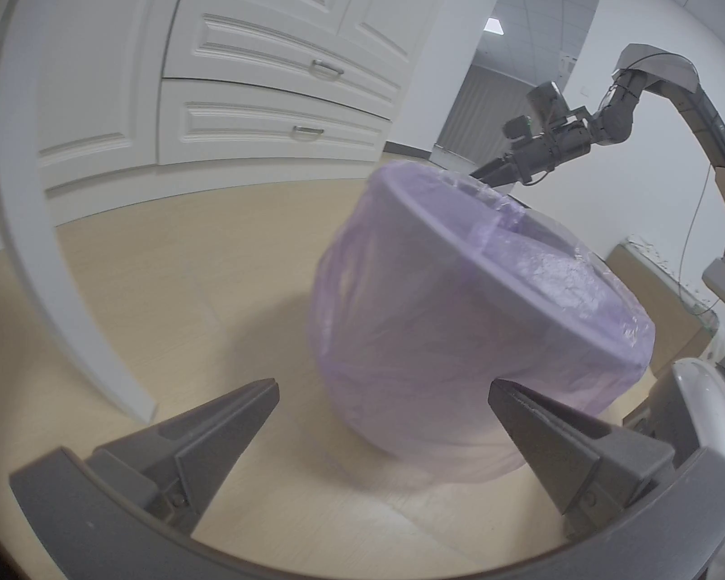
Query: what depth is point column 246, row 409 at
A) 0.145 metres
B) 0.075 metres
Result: B
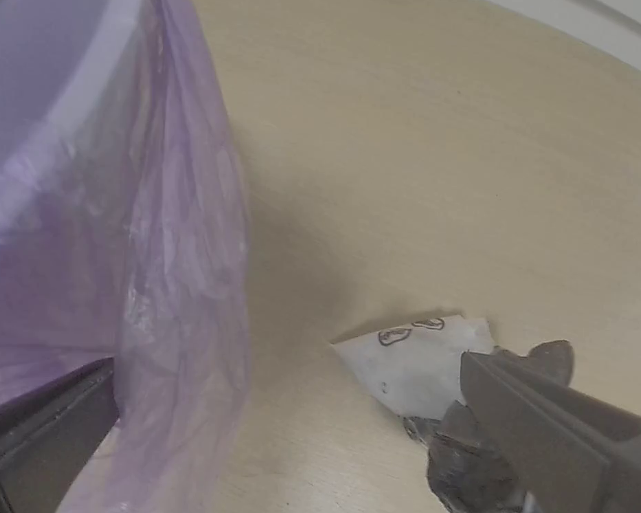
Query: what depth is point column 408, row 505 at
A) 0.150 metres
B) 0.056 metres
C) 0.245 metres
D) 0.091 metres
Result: C
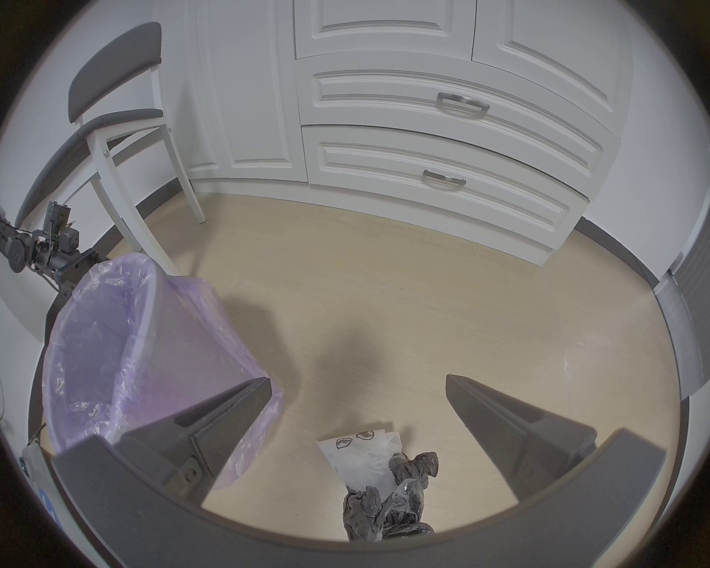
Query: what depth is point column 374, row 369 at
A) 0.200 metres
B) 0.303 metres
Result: B
